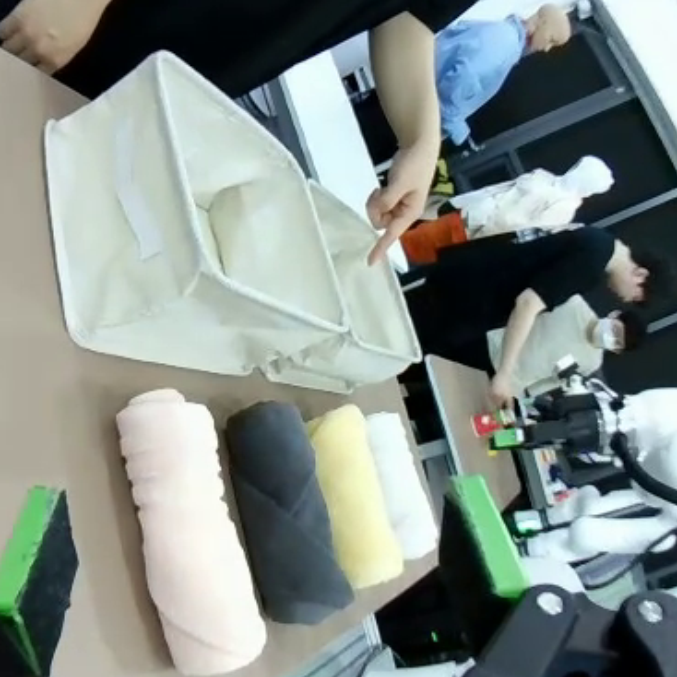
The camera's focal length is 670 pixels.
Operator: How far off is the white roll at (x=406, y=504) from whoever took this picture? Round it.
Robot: Roughly 0.84 m from the viewpoint.
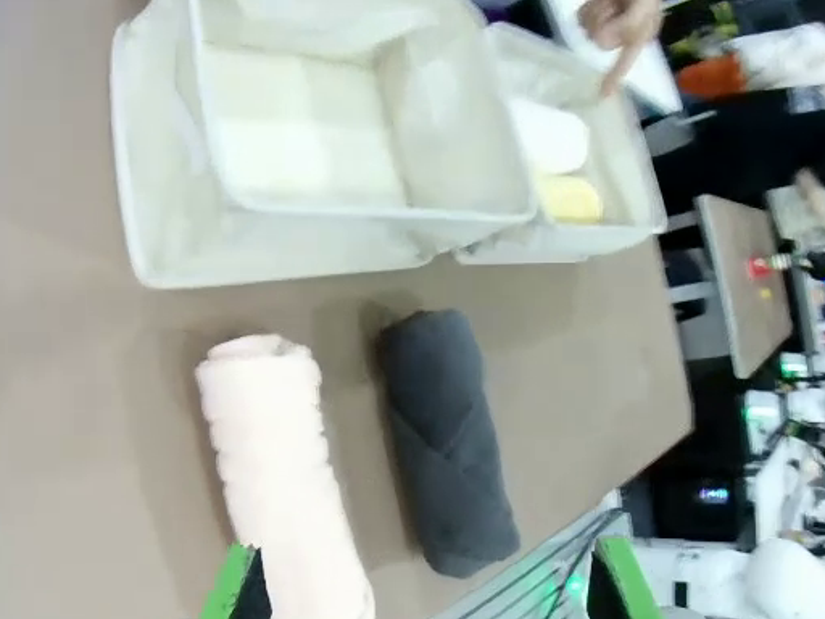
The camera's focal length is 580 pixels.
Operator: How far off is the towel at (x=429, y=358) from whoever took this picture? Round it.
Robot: Roughly 0.44 m from the viewpoint.
